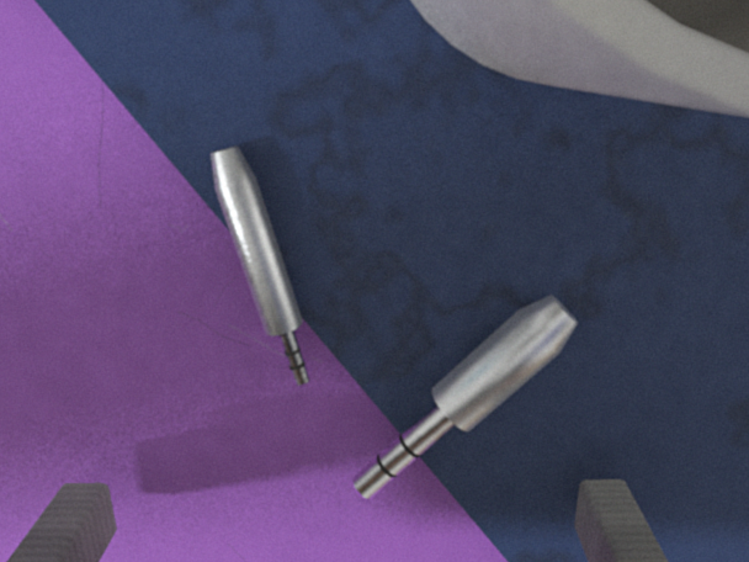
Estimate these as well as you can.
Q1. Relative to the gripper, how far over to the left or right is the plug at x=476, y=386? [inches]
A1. 1.1 right

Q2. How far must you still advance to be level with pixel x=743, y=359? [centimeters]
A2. 0.6

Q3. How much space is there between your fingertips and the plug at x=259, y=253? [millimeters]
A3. 64

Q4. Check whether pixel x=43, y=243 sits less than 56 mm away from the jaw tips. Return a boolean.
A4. false

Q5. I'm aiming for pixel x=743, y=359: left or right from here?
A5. right

